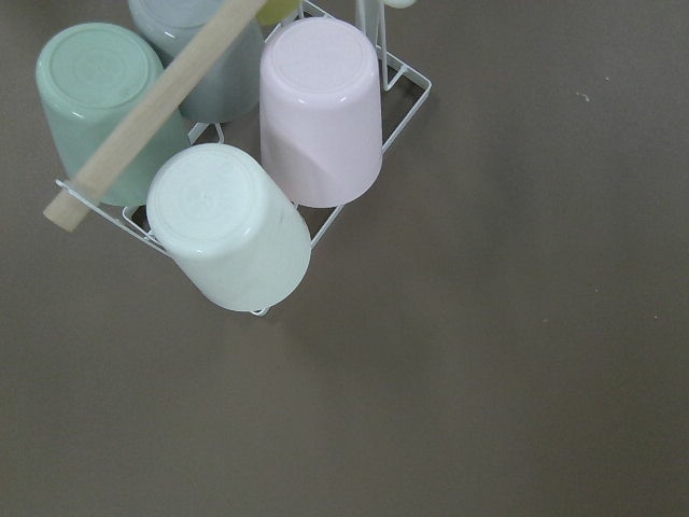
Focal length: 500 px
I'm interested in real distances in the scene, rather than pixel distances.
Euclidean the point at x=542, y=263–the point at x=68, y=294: 36cm
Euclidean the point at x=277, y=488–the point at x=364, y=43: 29cm
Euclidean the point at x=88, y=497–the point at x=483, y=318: 31cm
